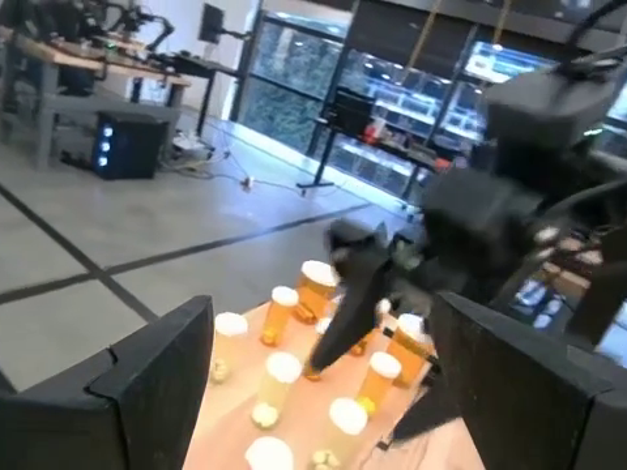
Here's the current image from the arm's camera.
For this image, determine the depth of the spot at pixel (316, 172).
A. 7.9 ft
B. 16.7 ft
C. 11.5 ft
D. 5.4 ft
B

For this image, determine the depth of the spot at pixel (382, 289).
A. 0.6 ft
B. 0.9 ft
B

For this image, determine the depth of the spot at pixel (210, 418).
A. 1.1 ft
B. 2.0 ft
A

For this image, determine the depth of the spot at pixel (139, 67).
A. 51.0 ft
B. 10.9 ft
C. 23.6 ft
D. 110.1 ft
B

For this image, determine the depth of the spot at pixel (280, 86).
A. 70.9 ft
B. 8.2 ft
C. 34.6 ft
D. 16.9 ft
D

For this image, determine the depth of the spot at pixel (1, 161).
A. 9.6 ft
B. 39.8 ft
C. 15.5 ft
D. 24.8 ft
A

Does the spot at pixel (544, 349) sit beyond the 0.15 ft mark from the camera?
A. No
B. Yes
B

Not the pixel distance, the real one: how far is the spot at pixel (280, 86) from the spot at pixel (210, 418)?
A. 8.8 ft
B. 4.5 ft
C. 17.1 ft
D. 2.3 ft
C

